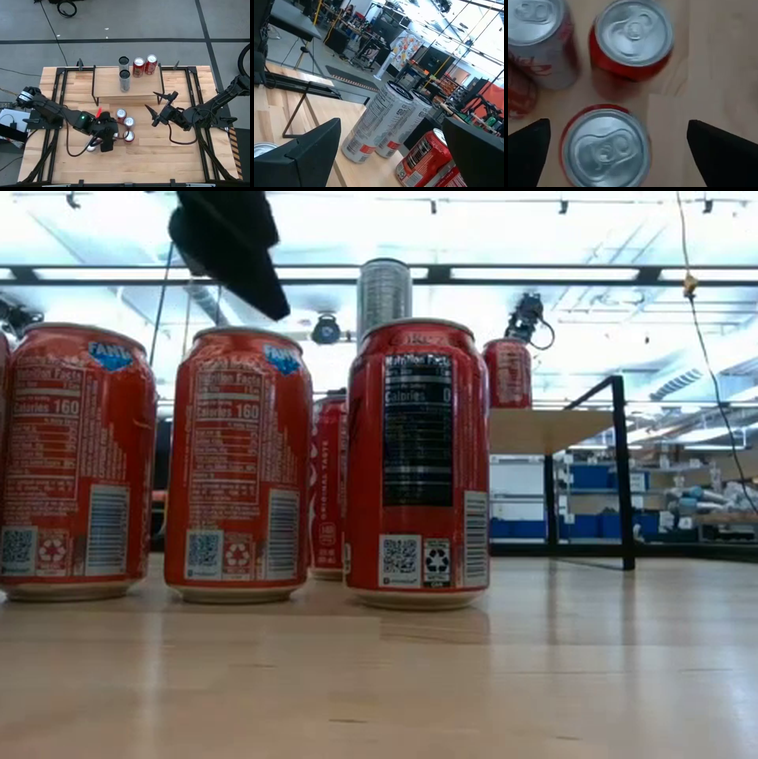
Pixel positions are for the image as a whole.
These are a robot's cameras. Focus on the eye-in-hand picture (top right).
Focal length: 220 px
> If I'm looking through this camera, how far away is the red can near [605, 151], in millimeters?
Approximately 146 millimeters
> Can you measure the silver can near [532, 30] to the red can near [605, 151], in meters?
Approximately 0.101 meters
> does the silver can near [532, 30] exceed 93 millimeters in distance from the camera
Yes
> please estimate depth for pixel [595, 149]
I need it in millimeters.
Approximately 144 millimeters
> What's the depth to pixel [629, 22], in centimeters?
Approximately 16.3 centimeters
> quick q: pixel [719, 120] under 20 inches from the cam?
Yes
